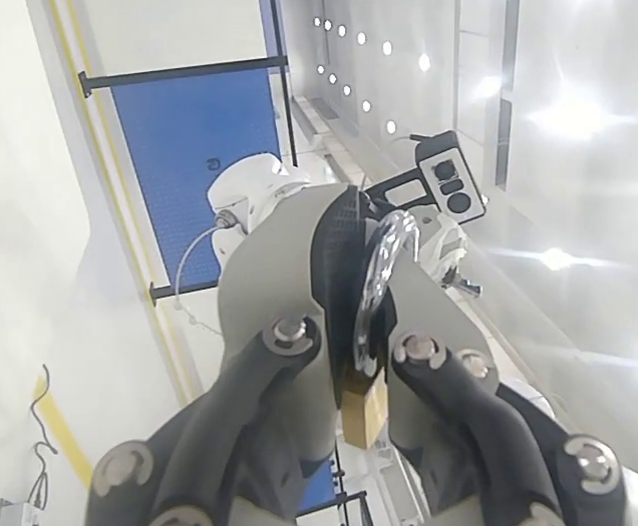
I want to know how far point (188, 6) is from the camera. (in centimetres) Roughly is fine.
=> 270
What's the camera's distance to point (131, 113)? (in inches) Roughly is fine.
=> 118
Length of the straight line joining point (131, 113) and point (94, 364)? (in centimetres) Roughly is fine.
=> 152
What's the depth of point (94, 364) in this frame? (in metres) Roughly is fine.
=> 2.42
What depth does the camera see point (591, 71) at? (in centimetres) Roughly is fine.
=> 579
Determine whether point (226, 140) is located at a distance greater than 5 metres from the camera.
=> No
